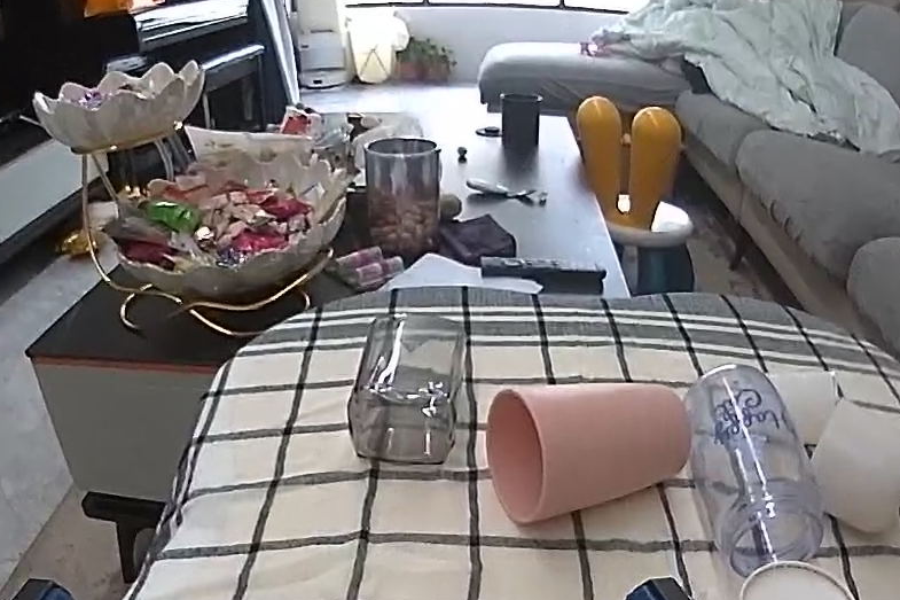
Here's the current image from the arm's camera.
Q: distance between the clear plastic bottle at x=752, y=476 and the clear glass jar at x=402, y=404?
20.1 cm
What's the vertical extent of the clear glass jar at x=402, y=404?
5.7 cm
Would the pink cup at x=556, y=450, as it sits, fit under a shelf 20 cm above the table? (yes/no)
Yes
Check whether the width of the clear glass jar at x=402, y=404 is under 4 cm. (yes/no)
No
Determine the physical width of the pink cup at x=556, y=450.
6.6 cm
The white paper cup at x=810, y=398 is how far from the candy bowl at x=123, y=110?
65.0 cm
